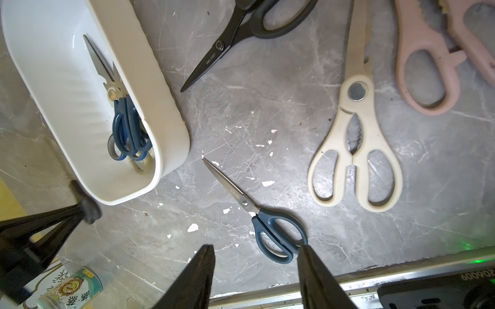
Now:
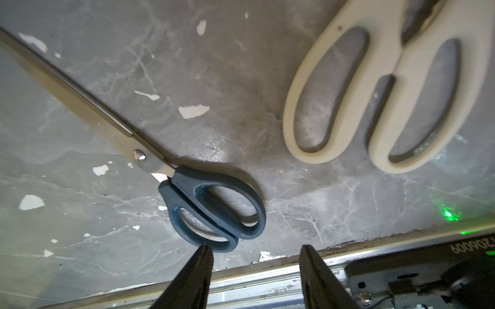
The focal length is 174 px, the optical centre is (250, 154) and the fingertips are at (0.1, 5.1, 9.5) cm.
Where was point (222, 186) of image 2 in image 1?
[282, 218]
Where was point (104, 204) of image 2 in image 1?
[224, 230]
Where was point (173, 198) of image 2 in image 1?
[258, 225]
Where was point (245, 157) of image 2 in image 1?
[292, 204]
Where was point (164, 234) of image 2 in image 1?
[250, 250]
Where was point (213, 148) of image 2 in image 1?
[277, 199]
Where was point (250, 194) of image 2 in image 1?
[297, 224]
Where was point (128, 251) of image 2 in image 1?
[230, 262]
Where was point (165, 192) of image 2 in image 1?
[254, 222]
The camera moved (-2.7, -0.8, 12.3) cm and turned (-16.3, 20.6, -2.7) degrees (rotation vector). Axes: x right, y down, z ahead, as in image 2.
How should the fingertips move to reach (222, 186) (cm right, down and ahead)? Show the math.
In image 1: (282, 218)
Lens distortion: small, but non-square pixels can throw off triangulation
Estimated depth ≈ 11.2 cm
Right of the camera ≈ -1.8 cm
Down from the camera ≈ 1.9 cm
From the fingertips = (right, down, depth) - fingertips = (-1.8, 1.9, 11.2) - (0.1, 5.1, 9.5) = (-1.9, -3.2, 1.7) cm
Between the fingers? no
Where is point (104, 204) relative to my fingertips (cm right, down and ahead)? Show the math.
In image 1: (224, 230)
Lens distortion: small
Without the rotation = (224, 230) rotated by (16.3, -20.6, 2.7) degrees = (155, 179)
Shift in x = 155 - 104 = 51 px
Pixels from centre = 155 - 250 = -95 px
Depth = (focal length * move right - pixels from centre * move ahead) / shift = (174 * (-2.7) - (-95) * 12.3) / 51 = (-469.8 - (-1168.5)) / 51 = 698.7 / 51 = 13.7 cm
Right of the camera ≈ -11.6 cm
Down from the camera ≈ 3.7 cm
From the fingertips = (right, down, depth) - fingertips = (-11.6, 3.7, 13.7) - (0.1, 5.1, 9.5) = (-11.7, -1.4, 4.2) cm
Between the fingers? no
